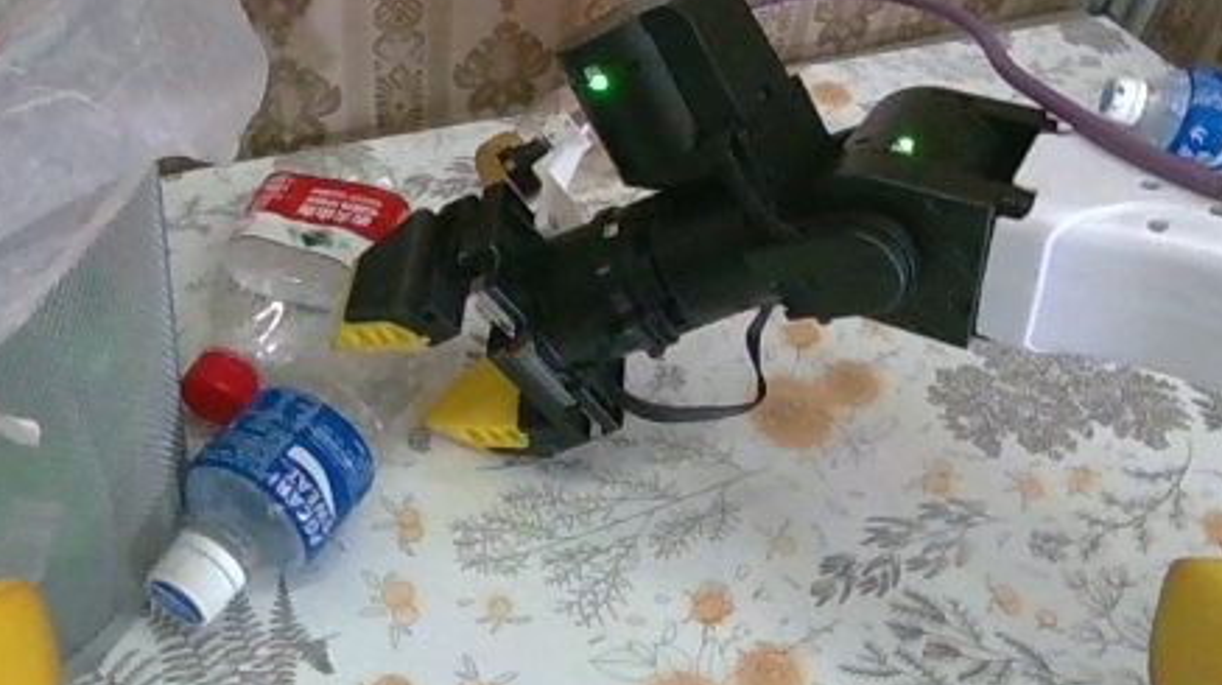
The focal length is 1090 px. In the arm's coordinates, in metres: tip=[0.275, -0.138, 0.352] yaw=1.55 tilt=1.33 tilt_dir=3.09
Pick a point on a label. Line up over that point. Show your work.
Label: at (289, 445)
Going straight down, the gripper lands: below the image
Gap right in the image ≈ -0.089 m
Gap up in the image ≈ 0.224 m
Image right, in the arm's axes = (cos(yaw), sin(yaw)) = (cos(1.55), sin(1.55)) = (0.021, 1.000)
Image up, in the arm's axes = (-sin(yaw), cos(yaw)) = (-1.000, 0.021)
Move = gap right * image right + gap up * image up = -0.089 * (0.021, 1.000) + 0.224 * (-1.000, 0.021) = (-0.226, -0.084) m
Target = tip + move = (0.275, -0.138) + (-0.226, -0.084) = (0.049, -0.222) m
Length of the move = sqrt((-0.226)^2 + (-0.084)^2) = 0.241 m
Lined up before moving (within 0.02 m)? 0.241 >= 0.02, so no
